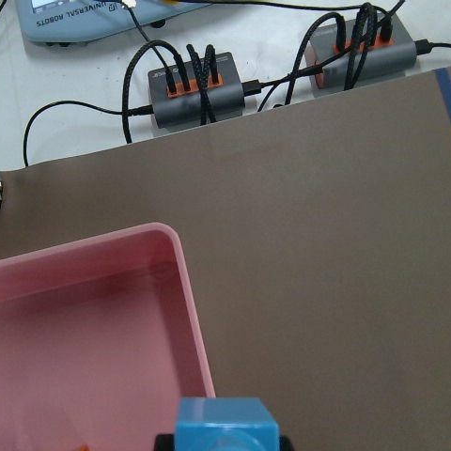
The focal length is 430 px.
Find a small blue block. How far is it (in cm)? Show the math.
Location: (225, 422)
Opposite edges: (176, 424), (276, 424)
Size in pixels = 276 - 176 = 100 px
True size ~ 2.9 cm
Distance from the camera = focal length * true size / size in pixels = 430 * 2.9 / 100 = 12.5 cm
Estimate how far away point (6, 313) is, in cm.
34.9
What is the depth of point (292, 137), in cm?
35.1
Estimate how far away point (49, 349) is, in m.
0.340
